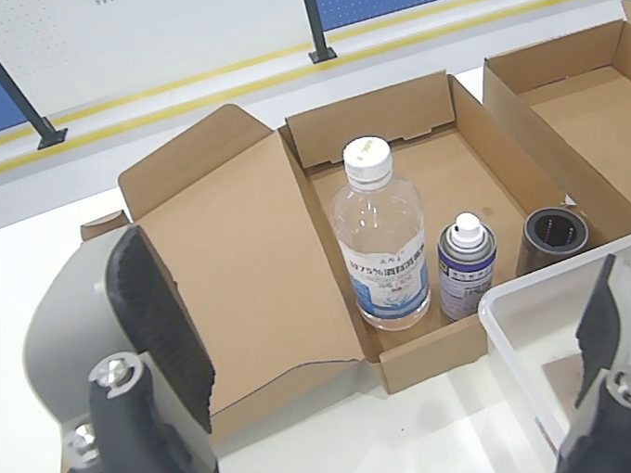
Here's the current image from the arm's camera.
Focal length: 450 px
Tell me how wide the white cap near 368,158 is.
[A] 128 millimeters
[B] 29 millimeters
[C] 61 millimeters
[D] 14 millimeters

[B] 29 millimeters

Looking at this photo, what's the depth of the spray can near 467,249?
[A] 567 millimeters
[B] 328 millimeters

[B] 328 millimeters

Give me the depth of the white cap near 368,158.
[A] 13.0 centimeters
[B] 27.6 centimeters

[B] 27.6 centimeters

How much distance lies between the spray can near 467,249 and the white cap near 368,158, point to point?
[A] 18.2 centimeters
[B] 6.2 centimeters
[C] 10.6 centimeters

[C] 10.6 centimeters

